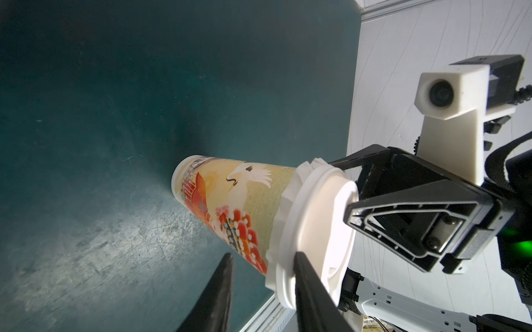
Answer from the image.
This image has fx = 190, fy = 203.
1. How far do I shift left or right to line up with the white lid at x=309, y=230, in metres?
right 0.024m
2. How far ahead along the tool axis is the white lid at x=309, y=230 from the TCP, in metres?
0.009m
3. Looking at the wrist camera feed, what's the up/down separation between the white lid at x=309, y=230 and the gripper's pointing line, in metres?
up 0.014m
